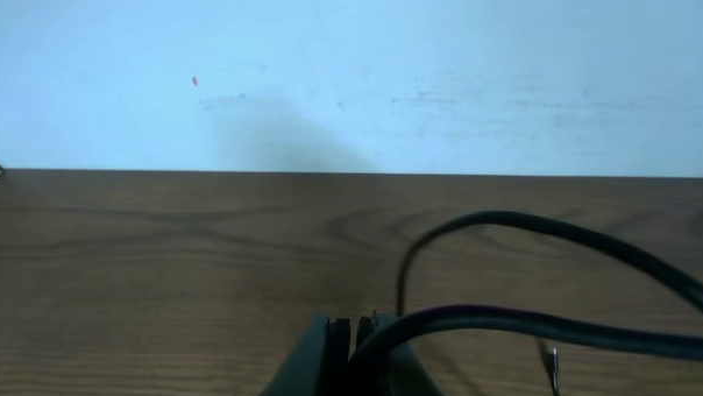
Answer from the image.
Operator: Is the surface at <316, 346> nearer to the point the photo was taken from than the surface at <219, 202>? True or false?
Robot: true
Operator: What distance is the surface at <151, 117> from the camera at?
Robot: 19.7 inches
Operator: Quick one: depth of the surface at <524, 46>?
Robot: 16.5 inches
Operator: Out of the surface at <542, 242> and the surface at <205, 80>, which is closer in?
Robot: the surface at <205, 80>
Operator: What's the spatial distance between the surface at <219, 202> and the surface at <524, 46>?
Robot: 17.6 inches
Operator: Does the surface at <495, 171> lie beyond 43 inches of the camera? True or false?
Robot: false
